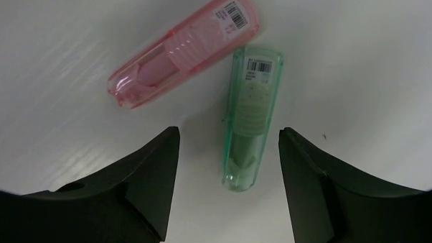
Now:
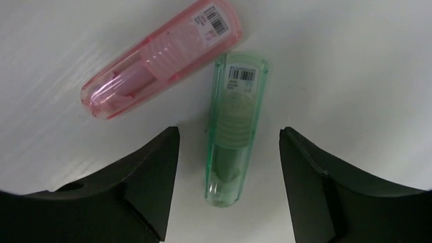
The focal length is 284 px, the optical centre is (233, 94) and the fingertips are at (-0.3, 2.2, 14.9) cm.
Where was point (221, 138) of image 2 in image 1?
[238, 126]
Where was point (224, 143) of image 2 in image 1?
[241, 131]
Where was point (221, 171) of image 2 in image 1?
[238, 157]
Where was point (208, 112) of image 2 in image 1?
[226, 102]
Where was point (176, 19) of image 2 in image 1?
[198, 14]
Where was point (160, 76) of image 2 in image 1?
[182, 67]
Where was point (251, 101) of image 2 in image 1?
[267, 92]
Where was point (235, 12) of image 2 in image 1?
[253, 7]
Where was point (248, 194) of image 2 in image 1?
[265, 177]
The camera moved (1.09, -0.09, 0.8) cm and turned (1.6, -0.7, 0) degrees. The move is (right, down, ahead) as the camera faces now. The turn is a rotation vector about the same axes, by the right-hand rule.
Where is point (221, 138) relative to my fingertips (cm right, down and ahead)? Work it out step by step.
Same point in image 1: (238, 126)
Lens distortion: small
Without the rotation = (238, 126) rotated by (-1.6, 0.7, 0) degrees = (241, 134)
Shift in x = 241 − 221 = 20 px
Pixels from centre = 241 − 233 = 8 px
Depth = (focal length × move right − pixels from centre × move ahead) ÷ shift = (284 × 1.09 − 8 × 0.8) ÷ 20 = (309.56 − 6.4) ÷ 20 = 303.16 ÷ 20 = 15.2 cm
Right of the camera = (x − centre x) × depth ÷ focal length = (221 − 233) × 15.2 ÷ 284 = -0.6 cm
Down from the camera = (y − centre y) × depth ÷ focal length = (138 − 94) × 15.2 ÷ 284 = 2.4 cm
Offset = (right, down, depth) − fingertips = (-0.6, 2.4, 15.2) − (-0.3, 2.2, 14.9) = (-0.3, 0.2, 0.3) cm
Would the fingertips close on that exact spot? yes
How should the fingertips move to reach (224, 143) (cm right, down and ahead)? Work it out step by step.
Same point in image 1: (241, 131)
Lens distortion: small
Without the rotation = (241, 131) rotated by (-1.6, 0.7, 0) degrees = (245, 139)
Shift in x = 245 − 224 = 21 px
Pixels from centre = 245 − 233 = 12 px
Depth = (focal length × move right − pixels from centre × move ahead) ÷ shift = (284 × 1.09 − 12 × 0.8) ÷ 21 = (309.56 − 9.6) ÷ 21 = 299.96 ÷ 21 = 14.3 cm
Right of the camera = (x − centre x) × depth ÷ focal length = (224 − 233) × 14.3 ÷ 284 = -0.5 cm
Down from the camera = (y − centre y) × depth ÷ focal length = (143 − 94) × 14.3 ÷ 284 = 2.5 cm
Offset = (right, down, depth) − fingertips = (-0.5, 2.5, 14.3) − (-0.3, 2.2, 14.9) = (-0.2, 0.3, -0.6) cm
Would the fingertips close on that exact spot? yes
